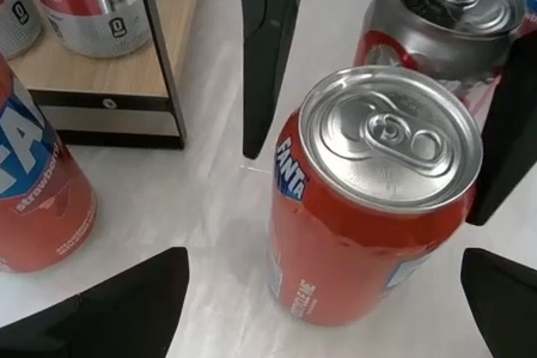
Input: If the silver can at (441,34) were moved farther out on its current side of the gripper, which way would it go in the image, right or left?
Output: Right.
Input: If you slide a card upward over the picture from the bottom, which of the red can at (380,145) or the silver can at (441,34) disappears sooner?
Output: The red can.
